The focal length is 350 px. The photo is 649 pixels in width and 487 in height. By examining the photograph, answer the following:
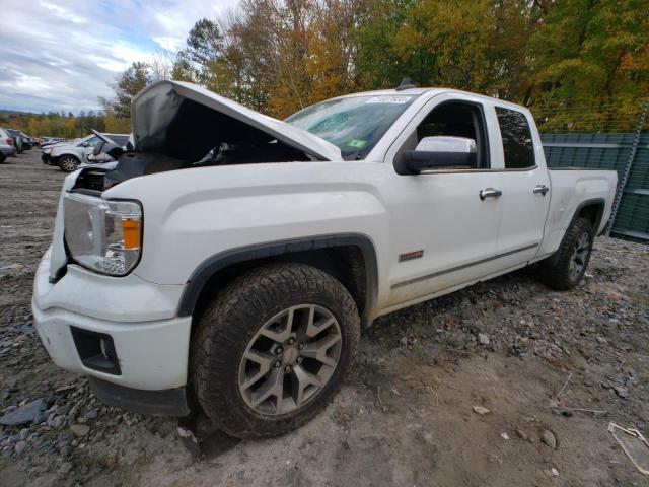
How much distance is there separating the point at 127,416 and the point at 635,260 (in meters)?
6.95

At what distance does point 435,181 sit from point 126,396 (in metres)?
1.93

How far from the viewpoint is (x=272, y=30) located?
65.3ft

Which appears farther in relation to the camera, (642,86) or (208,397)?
(642,86)

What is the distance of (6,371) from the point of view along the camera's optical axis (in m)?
2.16

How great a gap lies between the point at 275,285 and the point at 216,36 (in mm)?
36275

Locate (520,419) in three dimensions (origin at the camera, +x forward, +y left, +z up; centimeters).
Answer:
(201, -113, -101)

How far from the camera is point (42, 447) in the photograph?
5.45ft

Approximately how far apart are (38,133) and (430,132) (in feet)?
285

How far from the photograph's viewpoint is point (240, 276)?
5.16 feet

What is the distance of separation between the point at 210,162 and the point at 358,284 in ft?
4.08

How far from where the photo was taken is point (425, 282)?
2.24 meters

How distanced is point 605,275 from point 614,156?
184 inches

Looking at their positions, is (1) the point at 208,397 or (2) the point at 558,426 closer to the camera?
(1) the point at 208,397

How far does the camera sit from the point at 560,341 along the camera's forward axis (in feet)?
9.38

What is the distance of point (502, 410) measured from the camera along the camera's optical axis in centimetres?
207

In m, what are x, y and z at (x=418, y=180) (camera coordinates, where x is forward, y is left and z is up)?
(2.04, -0.55, 0.37)

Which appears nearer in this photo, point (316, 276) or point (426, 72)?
point (316, 276)

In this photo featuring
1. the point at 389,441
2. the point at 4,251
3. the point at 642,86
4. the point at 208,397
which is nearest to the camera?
the point at 208,397

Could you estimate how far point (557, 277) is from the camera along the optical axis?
3703 millimetres

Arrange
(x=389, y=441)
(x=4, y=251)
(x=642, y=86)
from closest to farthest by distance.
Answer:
(x=389, y=441) < (x=4, y=251) < (x=642, y=86)

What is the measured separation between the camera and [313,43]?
1722cm

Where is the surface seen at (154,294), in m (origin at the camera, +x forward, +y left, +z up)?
(1.31, 0.64, -0.19)
